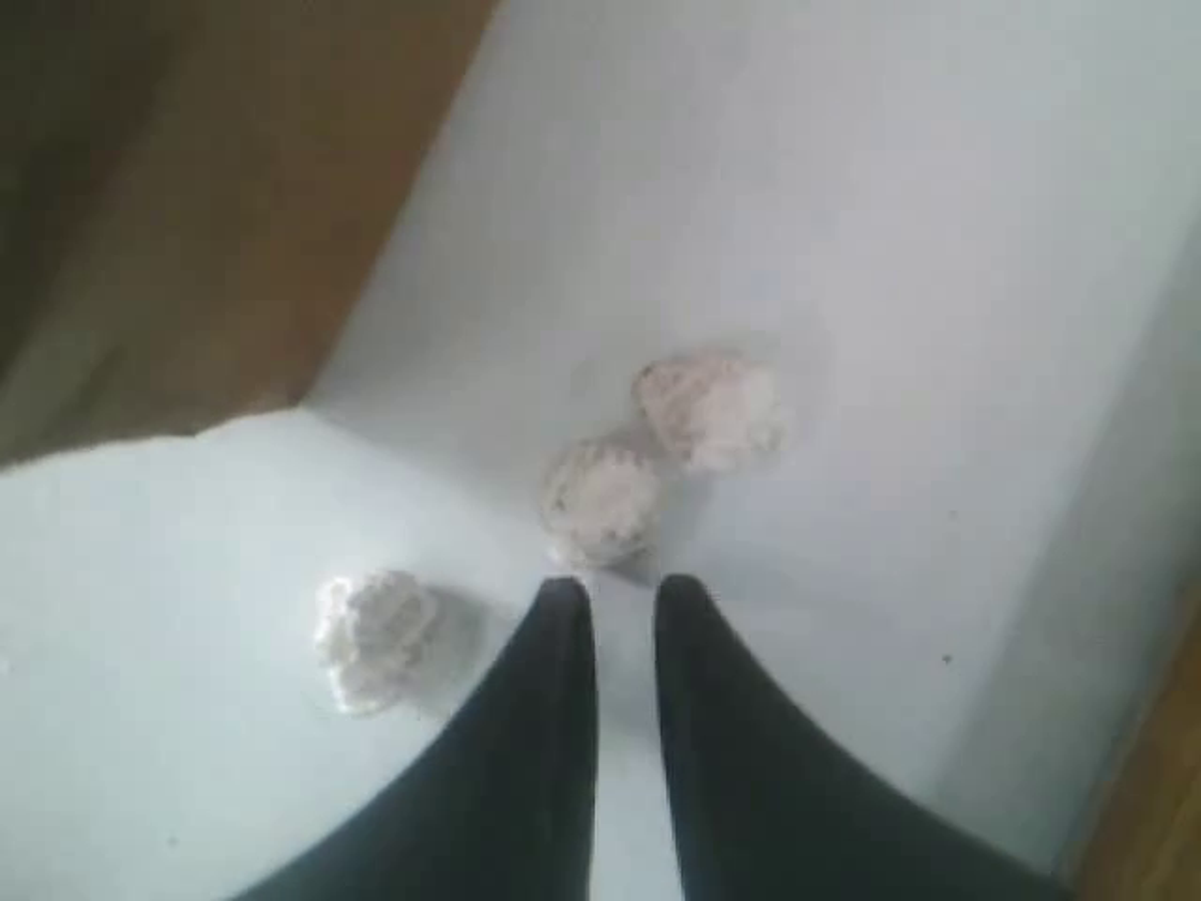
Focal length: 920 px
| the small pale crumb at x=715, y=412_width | 18 mm |
